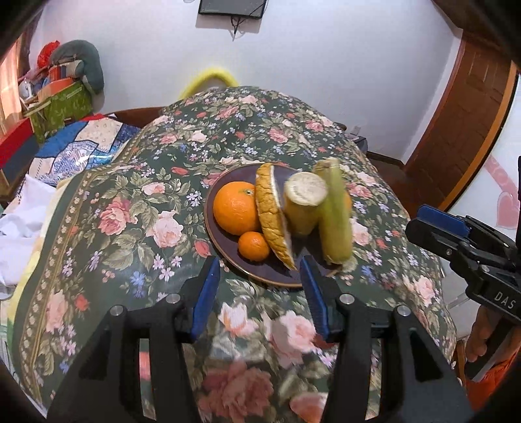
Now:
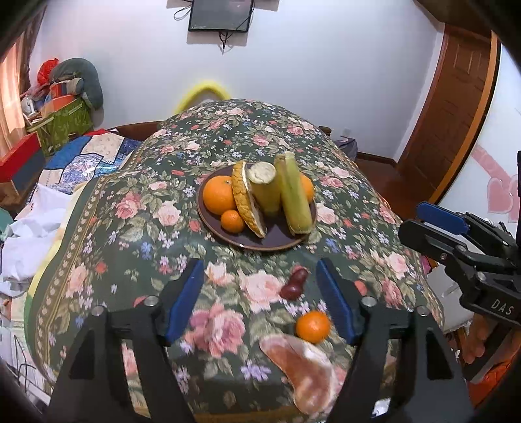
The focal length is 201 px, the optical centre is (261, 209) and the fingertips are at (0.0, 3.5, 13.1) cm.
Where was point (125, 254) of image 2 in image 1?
[110, 287]
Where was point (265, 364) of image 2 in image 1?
[295, 422]
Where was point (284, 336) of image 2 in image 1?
[321, 396]
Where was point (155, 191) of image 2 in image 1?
[150, 196]
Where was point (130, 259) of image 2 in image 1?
[117, 295]
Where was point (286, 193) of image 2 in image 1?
[327, 214]
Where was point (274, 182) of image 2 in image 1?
[322, 202]
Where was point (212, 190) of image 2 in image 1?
[227, 201]
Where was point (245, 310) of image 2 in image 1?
[273, 366]
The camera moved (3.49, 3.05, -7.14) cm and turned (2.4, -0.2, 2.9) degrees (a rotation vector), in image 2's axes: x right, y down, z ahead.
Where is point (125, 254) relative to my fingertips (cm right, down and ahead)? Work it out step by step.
Match in image 1: (110, 287)
Lens distortion: too large to triangulate
Depth ≈ 20.5 cm
Right of the camera ≈ -17.1 cm
Down from the camera ≈ 5.6 cm
From the fingertips = (right, down, depth) - fingertips = (-17.1, 5.6, 20.5) - (0.0, 3.5, 13.1) = (-17.1, 2.1, 7.4) cm
Between the fingers? no
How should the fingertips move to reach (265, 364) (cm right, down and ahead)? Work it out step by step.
Match in image 1: (295, 422)
Lens distortion: too large to triangulate
Depth ≈ 15.7 cm
Right of the camera ≈ 0.4 cm
Down from the camera ≈ 15.5 cm
From the fingertips = (right, down, depth) - fingertips = (0.4, 15.5, 15.7) - (0.0, 3.5, 13.1) = (0.4, 12.0, 2.6) cm
Between the fingers? no
